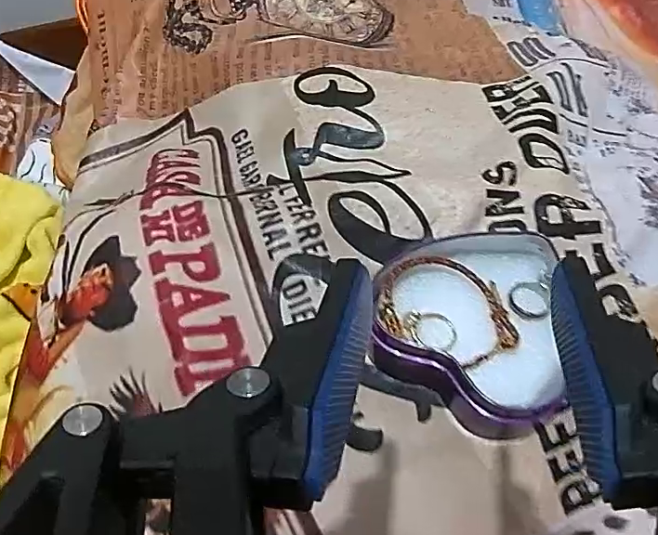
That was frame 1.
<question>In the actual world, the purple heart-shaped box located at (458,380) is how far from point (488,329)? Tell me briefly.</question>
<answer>I get 3.6 cm.</answer>
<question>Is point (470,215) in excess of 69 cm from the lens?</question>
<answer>No.</answer>
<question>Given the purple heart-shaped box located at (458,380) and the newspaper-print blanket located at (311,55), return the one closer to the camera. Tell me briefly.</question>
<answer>That would be the purple heart-shaped box.</answer>
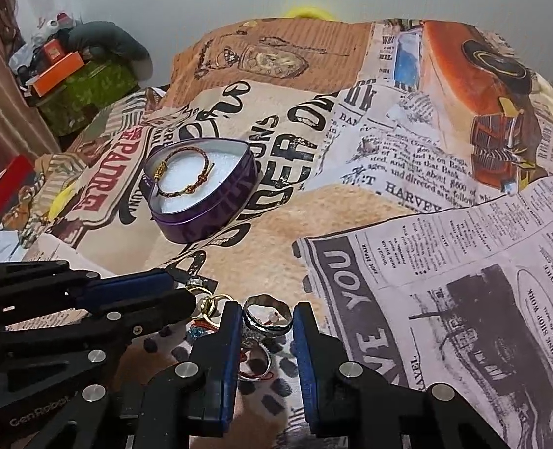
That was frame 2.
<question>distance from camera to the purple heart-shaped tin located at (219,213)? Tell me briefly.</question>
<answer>I'd estimate 23.7 cm.</answer>
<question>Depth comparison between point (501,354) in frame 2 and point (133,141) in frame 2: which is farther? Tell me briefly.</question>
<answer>Point (133,141) in frame 2 is farther.</answer>
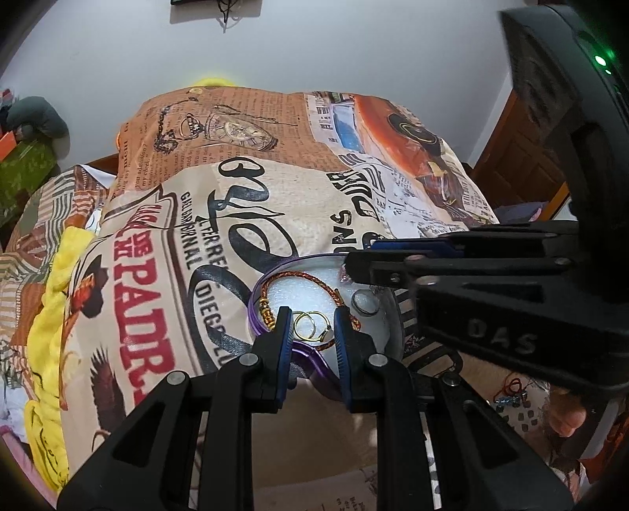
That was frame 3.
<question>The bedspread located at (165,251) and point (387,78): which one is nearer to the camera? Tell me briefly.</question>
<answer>Should be the bedspread located at (165,251).</answer>
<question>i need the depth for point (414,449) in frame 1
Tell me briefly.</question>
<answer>It's 24.7 cm away.</answer>
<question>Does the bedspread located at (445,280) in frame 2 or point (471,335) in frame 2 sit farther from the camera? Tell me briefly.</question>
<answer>It's the bedspread located at (445,280) in frame 2.</answer>
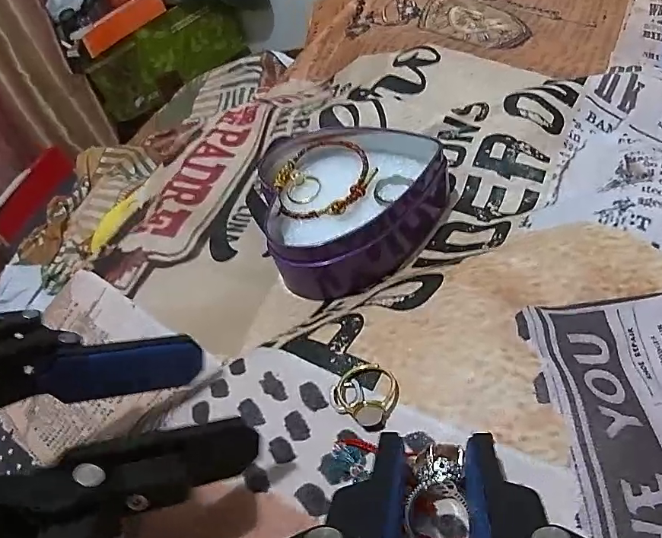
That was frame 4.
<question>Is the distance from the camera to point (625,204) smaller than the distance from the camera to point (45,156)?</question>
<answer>Yes.</answer>
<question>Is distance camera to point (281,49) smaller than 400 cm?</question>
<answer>Yes.</answer>
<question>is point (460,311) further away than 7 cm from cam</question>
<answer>Yes.</answer>
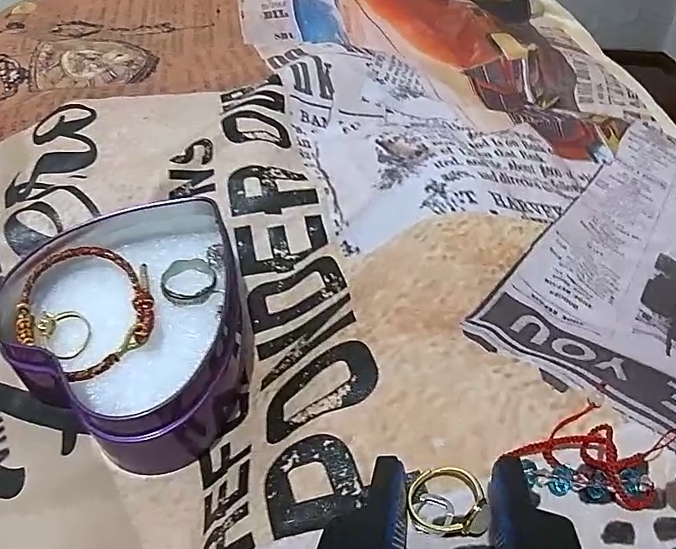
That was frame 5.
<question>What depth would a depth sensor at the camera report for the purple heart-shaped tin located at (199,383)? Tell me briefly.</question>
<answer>It's roughly 15.1 cm from the lens.</answer>
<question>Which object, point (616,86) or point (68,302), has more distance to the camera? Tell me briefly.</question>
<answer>Probably point (616,86).</answer>
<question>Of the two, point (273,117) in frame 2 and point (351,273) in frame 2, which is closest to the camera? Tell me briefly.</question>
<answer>Point (351,273) in frame 2 is nearer the lens.</answer>
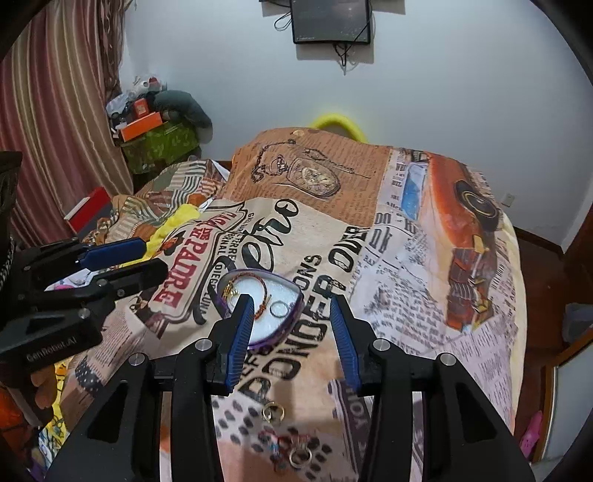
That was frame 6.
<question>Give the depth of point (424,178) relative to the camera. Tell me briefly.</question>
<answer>Close to 52.3 cm.</answer>
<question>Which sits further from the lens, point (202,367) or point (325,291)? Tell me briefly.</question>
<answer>That's point (325,291).</answer>
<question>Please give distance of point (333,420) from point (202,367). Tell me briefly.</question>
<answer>Roughly 16.5 cm in a straight line.</answer>
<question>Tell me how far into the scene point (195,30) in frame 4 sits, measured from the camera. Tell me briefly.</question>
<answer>Close to 146.9 cm.</answer>
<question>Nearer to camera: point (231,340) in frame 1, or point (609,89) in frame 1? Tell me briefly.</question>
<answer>Point (231,340) in frame 1 is closer.</answer>
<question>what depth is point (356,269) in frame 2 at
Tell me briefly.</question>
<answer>It's about 17.5 cm away.</answer>
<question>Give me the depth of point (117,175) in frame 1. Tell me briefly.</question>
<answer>Depth: 41.1 cm.</answer>
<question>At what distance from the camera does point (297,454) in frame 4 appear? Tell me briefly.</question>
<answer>About 13.6 cm from the camera.</answer>
